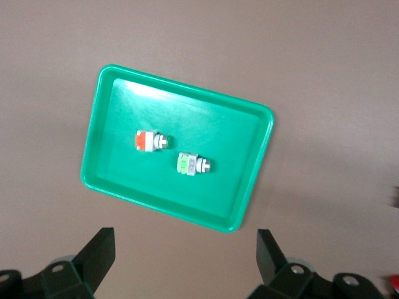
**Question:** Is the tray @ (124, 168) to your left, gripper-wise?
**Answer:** yes

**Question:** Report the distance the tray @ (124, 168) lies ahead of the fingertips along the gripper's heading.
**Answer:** around 33.8 cm

